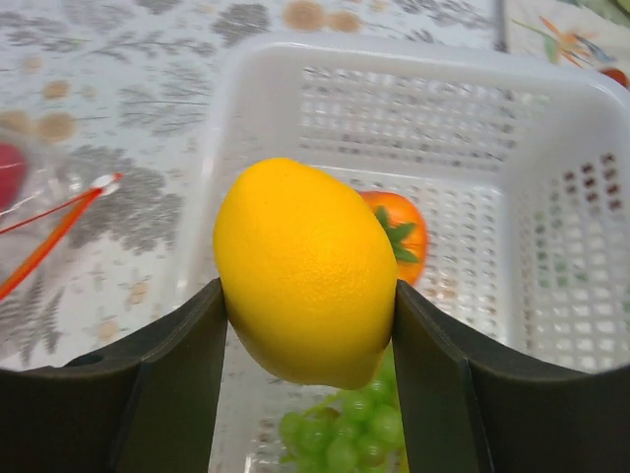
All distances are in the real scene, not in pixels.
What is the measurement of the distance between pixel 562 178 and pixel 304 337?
0.250 m

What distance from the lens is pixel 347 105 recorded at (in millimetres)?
278

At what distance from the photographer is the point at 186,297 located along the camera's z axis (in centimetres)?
19.3

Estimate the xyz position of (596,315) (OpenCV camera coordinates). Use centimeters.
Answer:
(17.3, 4.6, 23.6)

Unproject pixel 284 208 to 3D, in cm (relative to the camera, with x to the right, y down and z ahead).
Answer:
(-1.0, -1.0, 12.2)

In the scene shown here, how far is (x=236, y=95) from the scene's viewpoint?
0.231 metres

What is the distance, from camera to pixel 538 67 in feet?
0.794

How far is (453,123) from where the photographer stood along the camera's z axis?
284 mm

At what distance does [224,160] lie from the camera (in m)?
0.222

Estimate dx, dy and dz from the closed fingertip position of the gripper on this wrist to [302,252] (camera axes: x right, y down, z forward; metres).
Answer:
(-0.002, -0.016, -0.034)

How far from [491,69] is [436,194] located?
10.8 centimetres

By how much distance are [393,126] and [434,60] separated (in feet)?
0.192

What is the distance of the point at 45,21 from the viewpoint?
0.362 m

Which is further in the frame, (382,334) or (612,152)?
(612,152)

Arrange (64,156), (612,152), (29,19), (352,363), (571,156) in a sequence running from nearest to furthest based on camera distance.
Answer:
(352,363) → (612,152) → (571,156) → (64,156) → (29,19)

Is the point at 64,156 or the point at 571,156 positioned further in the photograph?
the point at 64,156

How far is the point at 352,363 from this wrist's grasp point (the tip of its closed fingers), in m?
0.034

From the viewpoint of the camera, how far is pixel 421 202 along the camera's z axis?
32.4 cm

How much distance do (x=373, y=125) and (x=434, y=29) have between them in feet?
0.550

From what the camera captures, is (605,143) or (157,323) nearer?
(157,323)

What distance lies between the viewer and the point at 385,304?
12.5cm

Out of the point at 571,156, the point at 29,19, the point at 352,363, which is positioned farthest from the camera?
the point at 29,19

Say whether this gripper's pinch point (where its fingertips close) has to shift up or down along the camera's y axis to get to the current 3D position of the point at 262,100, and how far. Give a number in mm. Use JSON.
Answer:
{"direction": "up", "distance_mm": 113}

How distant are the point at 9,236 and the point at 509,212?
403 mm

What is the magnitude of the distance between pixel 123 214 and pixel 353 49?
0.710 ft

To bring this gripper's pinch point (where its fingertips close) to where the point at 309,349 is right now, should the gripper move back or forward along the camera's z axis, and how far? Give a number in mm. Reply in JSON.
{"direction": "back", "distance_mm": 30}

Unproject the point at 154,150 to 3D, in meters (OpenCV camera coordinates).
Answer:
(-0.138, -0.077, 0.329)
